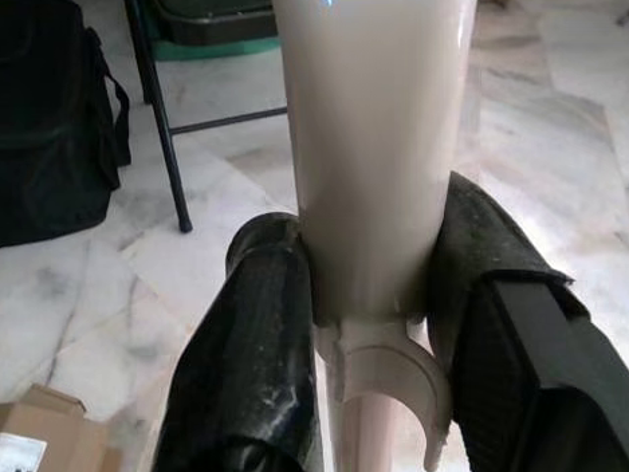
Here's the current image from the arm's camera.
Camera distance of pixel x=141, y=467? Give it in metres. 0.735 metres
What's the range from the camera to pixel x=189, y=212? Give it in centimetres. 103.3 centimetres
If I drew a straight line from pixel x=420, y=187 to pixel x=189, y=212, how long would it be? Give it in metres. 0.994 metres
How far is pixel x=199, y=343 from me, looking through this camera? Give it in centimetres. 6.6 centimetres
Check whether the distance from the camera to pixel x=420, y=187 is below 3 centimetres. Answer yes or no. no
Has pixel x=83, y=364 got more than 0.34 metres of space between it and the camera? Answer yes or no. yes
